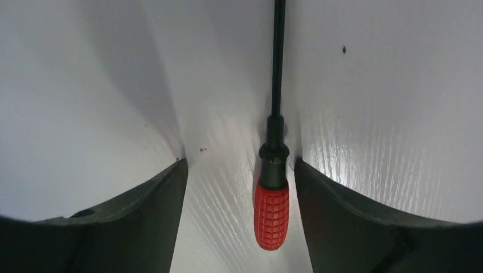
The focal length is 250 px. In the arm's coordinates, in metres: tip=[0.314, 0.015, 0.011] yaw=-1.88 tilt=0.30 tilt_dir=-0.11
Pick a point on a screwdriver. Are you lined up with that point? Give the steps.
Screwdriver: at (272, 198)
Where the gripper would land: (241, 163)
Error right in the picture ≈ 0.021 m
Error up in the picture ≈ -0.015 m
Picture right, in the arm's axes = (cos(yaw), sin(yaw)) = (cos(-1.88), sin(-1.88)) = (-0.304, -0.953)
Picture up, in the arm's axes = (-sin(yaw), cos(yaw)) = (0.953, -0.304)
Move = error right * picture right + error up * picture up = 0.021 * (-0.304, -0.953) + (-0.015) * (0.953, -0.304) = (-0.021, -0.015) m
Goal = tip + move = (0.314, 0.015) + (-0.021, -0.015) = (0.293, 0.000) m
Distance to move = sqrt((-0.021)^2 + (-0.015)^2) = 0.026 m
Lined up (within 0.02 m)? 0.026 >= 0.02, so no
